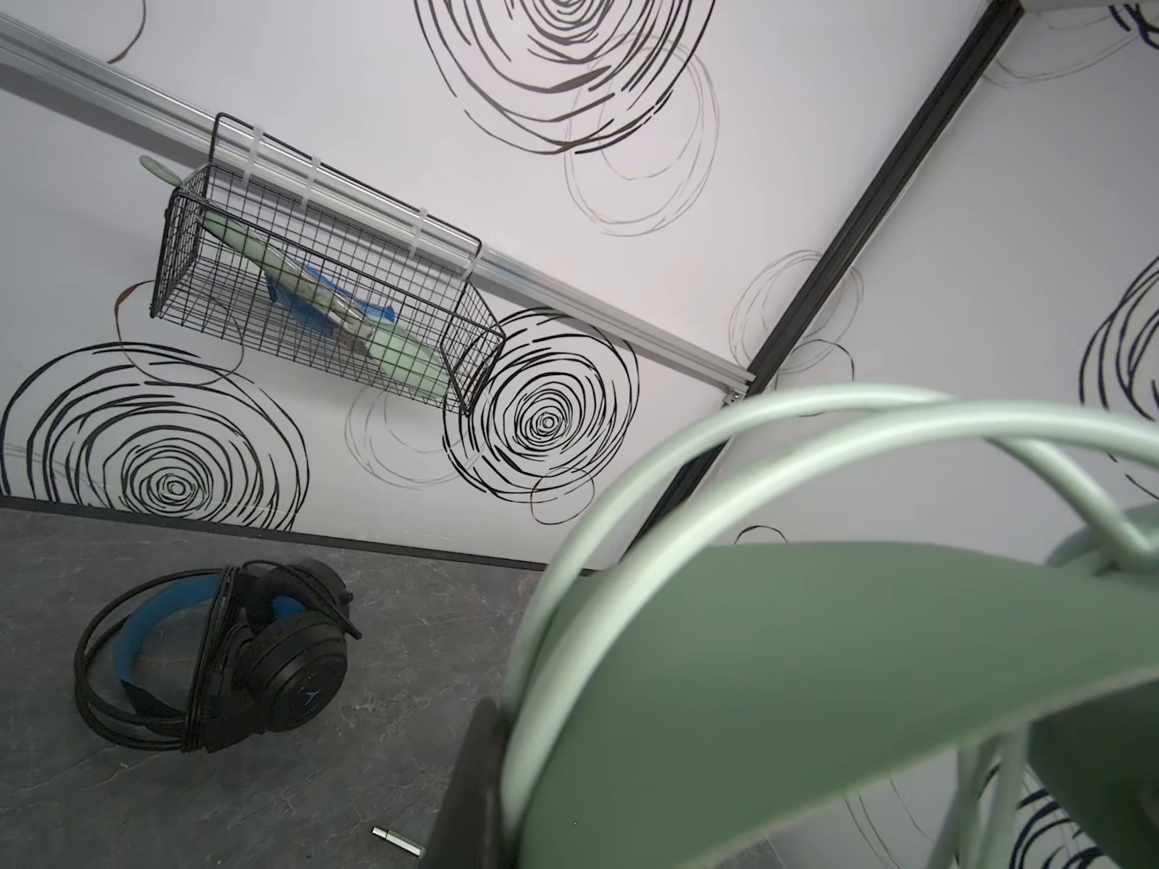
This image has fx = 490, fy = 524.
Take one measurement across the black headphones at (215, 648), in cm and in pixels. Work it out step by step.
Real size ~ 16.8 cm
Edges: (203, 569), (230, 744)
Apparent size = sqrt((230 - 203)**2 + (744 - 569)**2) = 177 px
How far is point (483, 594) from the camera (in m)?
0.740
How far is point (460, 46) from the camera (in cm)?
47.6
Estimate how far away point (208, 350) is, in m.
0.558
